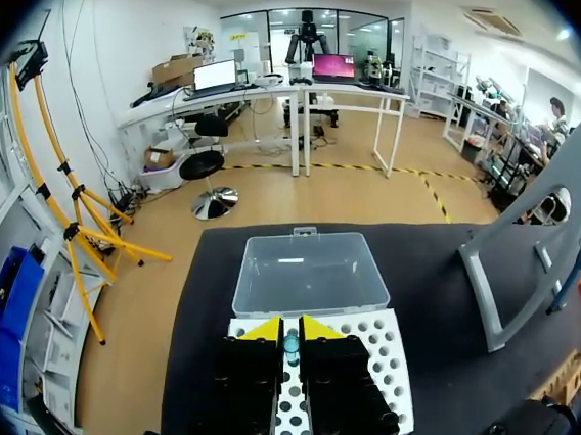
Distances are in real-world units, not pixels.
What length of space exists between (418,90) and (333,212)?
3561 millimetres

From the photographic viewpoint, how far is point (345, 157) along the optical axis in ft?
6.556

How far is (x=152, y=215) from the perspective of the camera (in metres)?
1.545

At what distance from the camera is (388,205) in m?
1.478

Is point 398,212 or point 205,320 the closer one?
point 205,320

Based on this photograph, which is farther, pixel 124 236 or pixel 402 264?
pixel 124 236

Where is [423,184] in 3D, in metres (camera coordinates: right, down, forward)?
(1.192, -0.322, 1.676)

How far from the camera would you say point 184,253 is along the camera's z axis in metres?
1.249

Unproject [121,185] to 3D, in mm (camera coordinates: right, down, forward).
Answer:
(-1664, -362, 1654)

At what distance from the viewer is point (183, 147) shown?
2.008 meters

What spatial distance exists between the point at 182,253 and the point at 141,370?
30.40 inches

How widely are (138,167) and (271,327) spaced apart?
239.2 cm

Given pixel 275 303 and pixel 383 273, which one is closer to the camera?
pixel 275 303

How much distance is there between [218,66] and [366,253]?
179.8 centimetres

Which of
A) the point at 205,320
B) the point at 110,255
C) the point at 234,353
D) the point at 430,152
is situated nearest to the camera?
the point at 234,353

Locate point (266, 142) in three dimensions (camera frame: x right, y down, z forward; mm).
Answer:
(-216, -687, 1891)

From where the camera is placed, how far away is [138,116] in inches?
51.21

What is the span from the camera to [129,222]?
1477 mm

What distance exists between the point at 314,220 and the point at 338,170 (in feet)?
2.169

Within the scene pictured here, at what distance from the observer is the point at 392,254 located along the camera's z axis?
264mm

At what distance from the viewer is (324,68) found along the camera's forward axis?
4.898 ft

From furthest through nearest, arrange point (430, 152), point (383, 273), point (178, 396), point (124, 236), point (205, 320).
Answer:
point (430, 152)
point (124, 236)
point (383, 273)
point (205, 320)
point (178, 396)

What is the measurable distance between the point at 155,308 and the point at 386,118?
367.4cm
